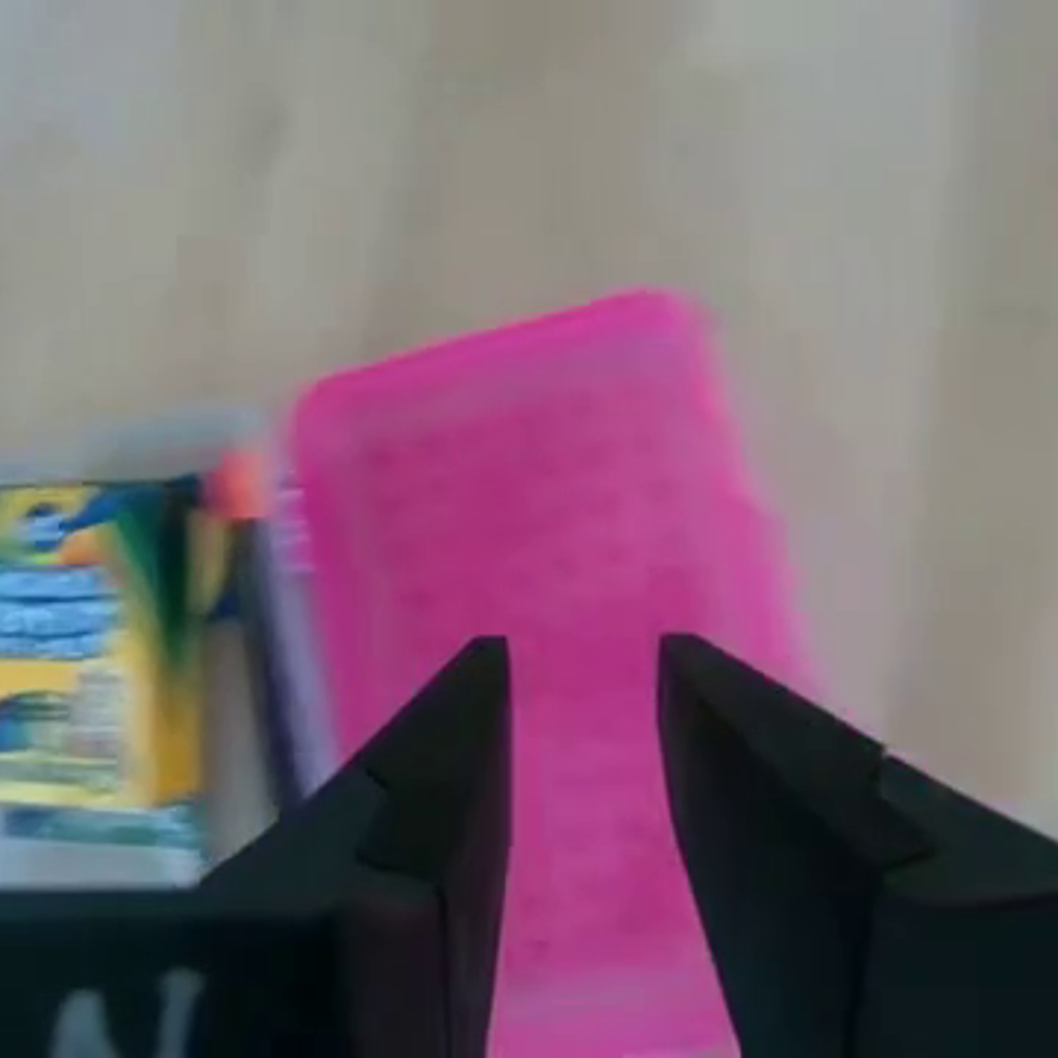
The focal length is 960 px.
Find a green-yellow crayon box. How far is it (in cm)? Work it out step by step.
Position in the image: (72, 645)
Opposite edges: (72, 486), (72, 806)
Apparent size = 806 − 486 = 320 px
Actual size ≈ 9.4 cm
Depth = focal length × actual size ÷ apparent size = 960 × 9.4 ÷ 320 = 28.2 cm
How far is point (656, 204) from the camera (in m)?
0.325
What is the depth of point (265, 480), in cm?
29.7
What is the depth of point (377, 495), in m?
0.320
